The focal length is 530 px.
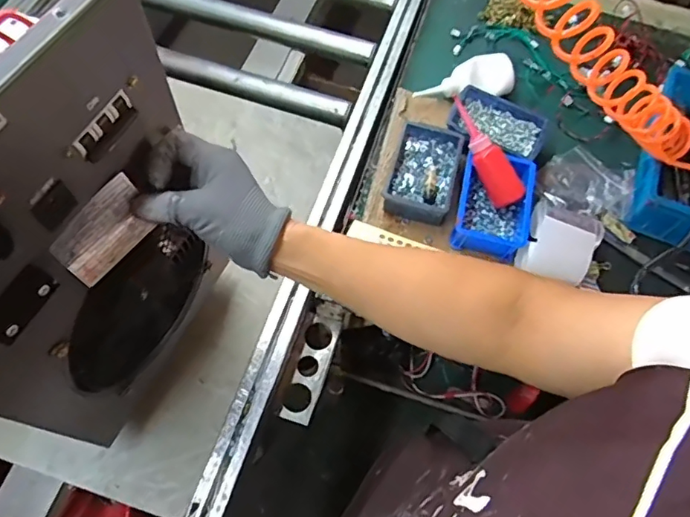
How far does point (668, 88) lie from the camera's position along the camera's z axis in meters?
0.838

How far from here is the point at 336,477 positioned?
135.8 centimetres

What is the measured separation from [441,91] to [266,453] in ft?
3.170

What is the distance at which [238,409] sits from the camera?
0.662m

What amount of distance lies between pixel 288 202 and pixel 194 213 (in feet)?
1.415

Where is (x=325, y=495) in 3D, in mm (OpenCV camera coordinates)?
(-49, 595, 1344)

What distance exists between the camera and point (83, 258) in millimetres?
393

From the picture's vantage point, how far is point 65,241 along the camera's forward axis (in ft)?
1.240

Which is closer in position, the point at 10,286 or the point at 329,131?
the point at 10,286

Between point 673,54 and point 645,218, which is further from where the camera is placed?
point 673,54

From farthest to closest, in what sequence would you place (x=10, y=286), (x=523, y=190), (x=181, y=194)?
(x=523, y=190), (x=181, y=194), (x=10, y=286)

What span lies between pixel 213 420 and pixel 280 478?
0.750 metres

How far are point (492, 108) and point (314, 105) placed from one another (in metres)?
0.294

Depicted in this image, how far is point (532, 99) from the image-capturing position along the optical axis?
85.6 centimetres

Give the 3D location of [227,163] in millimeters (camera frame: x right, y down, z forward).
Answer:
(-89, -73, 403)

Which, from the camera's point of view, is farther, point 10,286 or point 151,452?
point 151,452

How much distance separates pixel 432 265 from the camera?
0.409 metres

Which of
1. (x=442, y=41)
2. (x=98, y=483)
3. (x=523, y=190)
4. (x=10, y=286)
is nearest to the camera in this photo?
(x=10, y=286)

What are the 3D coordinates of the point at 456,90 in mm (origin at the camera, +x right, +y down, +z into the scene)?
(180, -273, 840)

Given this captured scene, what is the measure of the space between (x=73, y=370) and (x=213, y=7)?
773 millimetres

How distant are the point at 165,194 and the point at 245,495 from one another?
3.577 ft

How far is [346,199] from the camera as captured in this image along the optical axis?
0.771m

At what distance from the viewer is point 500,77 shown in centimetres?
84.8
